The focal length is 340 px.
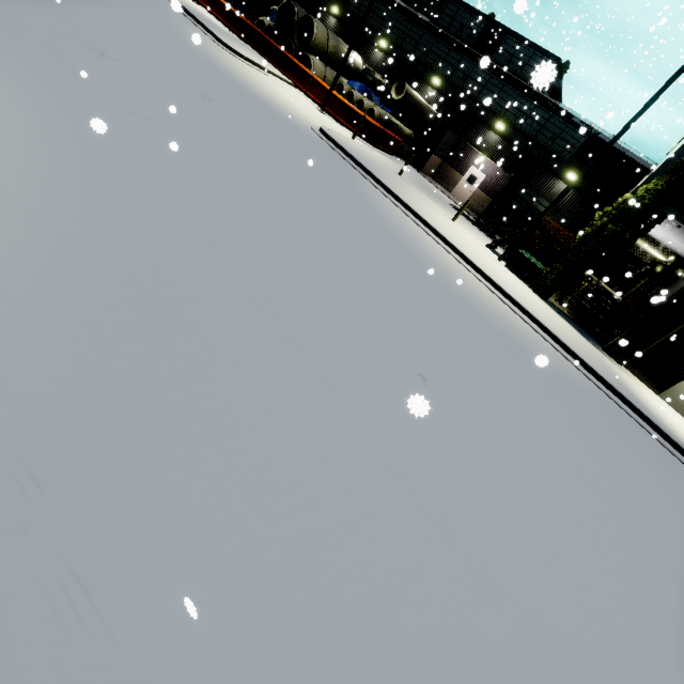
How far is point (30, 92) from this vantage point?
518 cm

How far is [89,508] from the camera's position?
217cm

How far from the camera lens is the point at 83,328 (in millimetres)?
2996

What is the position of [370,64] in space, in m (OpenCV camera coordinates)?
(2.31, -22.63, 27.91)

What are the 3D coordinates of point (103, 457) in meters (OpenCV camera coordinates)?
(-1.67, 0.81, 2.40)

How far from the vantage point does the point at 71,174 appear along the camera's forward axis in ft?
14.3

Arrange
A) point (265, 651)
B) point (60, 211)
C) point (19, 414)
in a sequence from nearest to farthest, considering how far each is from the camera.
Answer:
point (265, 651) < point (19, 414) < point (60, 211)

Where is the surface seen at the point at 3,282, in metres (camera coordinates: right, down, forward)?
(-2.86, -0.50, 2.89)

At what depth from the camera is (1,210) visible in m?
3.39

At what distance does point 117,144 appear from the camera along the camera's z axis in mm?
5457

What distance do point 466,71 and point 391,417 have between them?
2927 centimetres

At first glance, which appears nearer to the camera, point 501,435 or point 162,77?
point 501,435

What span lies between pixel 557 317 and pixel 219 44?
71.5ft

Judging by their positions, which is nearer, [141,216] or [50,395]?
[50,395]

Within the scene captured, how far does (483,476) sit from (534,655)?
5.92ft

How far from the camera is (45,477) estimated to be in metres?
2.15

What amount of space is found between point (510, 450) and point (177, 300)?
17.2 feet

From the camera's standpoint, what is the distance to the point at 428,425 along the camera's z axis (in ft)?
15.3

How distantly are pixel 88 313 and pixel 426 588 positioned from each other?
3.92 metres

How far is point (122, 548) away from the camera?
6.97ft

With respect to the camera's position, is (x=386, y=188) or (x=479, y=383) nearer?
(x=479, y=383)

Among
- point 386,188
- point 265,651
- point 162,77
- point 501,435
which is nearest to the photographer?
point 265,651

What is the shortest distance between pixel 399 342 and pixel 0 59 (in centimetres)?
780
